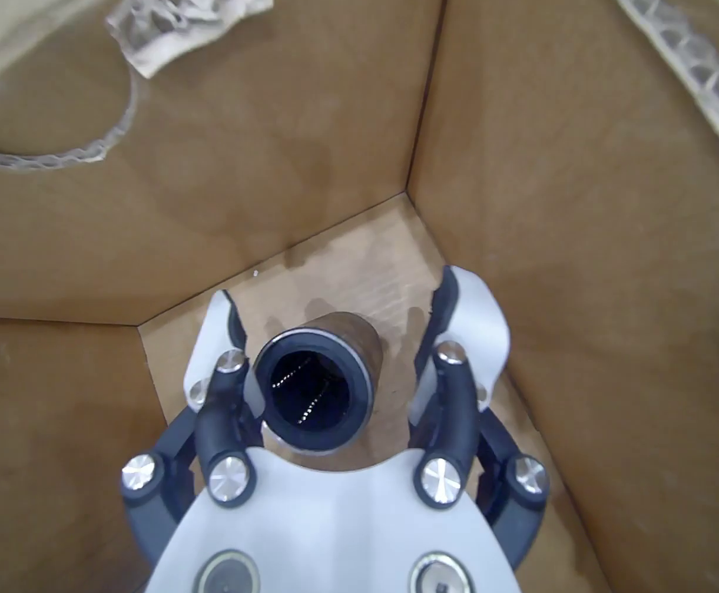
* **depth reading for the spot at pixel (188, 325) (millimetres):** 187
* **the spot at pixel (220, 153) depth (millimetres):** 88
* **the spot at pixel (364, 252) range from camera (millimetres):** 186
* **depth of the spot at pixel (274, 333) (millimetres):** 184
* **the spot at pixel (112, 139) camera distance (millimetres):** 66
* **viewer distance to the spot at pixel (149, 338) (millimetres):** 187
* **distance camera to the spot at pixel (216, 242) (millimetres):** 138
